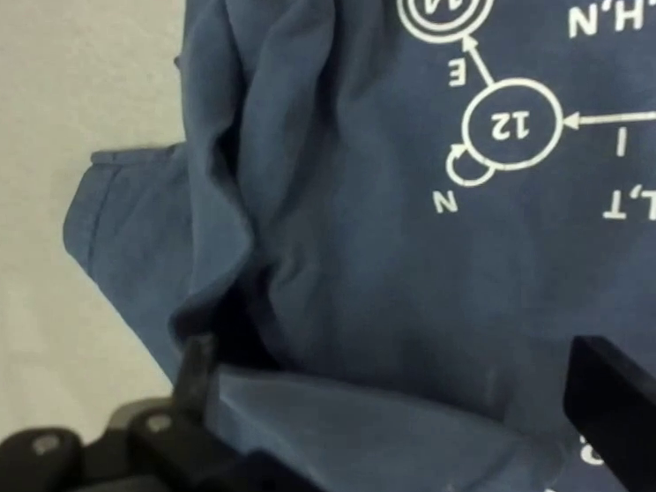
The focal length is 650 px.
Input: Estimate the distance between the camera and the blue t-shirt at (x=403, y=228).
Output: 8.3 in
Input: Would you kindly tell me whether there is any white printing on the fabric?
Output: Yes, there is.
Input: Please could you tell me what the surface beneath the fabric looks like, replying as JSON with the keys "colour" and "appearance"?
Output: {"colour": "pale beige or off-white", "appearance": "plain and mostly uniform"}
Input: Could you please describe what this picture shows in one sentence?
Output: A rumpled dark blue garment with a white printed diagram of circles, arrows, letters and numbers lies on a pale surface, with dark gripper parts visible at the lower edges.
